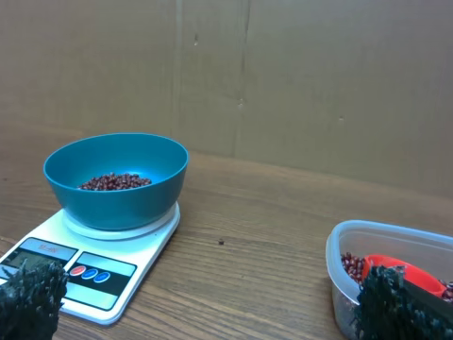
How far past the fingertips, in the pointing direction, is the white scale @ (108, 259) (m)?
0.186 meters.
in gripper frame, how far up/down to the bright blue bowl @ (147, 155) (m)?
The gripper should go 0.097 meters down.
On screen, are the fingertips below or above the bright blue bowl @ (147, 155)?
In the image, the fingertips are below the bright blue bowl @ (147, 155).
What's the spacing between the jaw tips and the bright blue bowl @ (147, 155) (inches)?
14.5 inches, roughly.
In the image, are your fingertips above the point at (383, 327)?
Yes.
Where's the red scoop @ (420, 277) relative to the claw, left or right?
Right, that's it.
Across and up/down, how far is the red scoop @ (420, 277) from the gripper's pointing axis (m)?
The in-plane displacement from the gripper axis to the red scoop @ (420, 277) amounts to 0.195 meters right and 0.143 meters down.
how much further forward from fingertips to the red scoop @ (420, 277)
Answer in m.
About 0.150 meters along the axis.
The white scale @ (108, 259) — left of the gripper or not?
yes
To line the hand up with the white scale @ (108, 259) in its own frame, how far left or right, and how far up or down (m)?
It's 0.117 meters left and 0.154 meters down in the gripper's frame.
